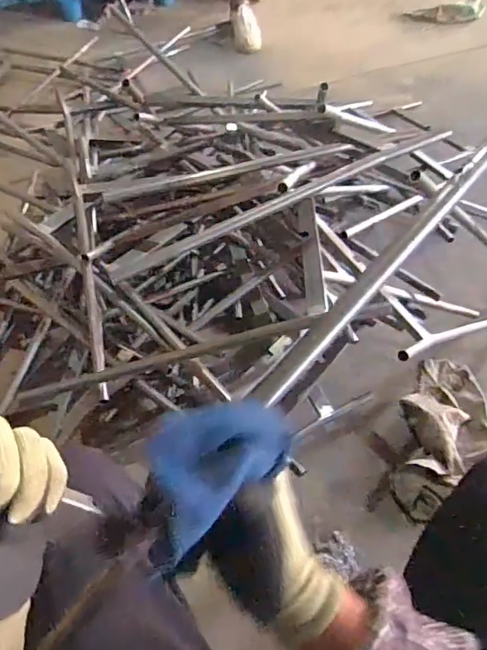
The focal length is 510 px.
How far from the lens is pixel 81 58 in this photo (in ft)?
6.62

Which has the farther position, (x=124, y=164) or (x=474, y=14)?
(x=474, y=14)

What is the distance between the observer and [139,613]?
0.49 meters

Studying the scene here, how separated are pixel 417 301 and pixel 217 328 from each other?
0.46 metres

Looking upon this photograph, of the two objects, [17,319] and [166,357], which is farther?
[17,319]

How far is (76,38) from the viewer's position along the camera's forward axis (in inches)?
91.38

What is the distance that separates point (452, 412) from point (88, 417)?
744 millimetres

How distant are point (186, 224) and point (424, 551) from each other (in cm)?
74.2

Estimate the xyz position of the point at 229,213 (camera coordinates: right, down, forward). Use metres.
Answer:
(-0.031, -0.245, 1.111)

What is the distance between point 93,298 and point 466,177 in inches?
26.00

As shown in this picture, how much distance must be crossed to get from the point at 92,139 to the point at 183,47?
1.10 meters

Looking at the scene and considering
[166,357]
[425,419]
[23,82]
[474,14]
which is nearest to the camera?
[166,357]

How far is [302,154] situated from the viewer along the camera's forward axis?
39.63 inches

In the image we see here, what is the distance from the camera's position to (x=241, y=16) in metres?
2.16

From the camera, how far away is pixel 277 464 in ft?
1.15

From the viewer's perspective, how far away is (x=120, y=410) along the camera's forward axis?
1.05m

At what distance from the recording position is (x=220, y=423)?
35.0cm

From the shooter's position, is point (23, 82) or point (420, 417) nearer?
point (420, 417)

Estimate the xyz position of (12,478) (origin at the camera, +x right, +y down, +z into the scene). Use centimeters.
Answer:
(-11.8, 7.8, 25.8)

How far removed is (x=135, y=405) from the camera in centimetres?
105.0

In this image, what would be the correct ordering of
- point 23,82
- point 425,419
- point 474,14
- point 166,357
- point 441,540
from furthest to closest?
point 474,14
point 23,82
point 425,419
point 166,357
point 441,540

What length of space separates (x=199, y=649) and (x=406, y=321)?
23.13 inches

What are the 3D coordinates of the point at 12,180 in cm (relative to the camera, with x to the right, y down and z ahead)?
(-73.9, -46.0, 161.4)
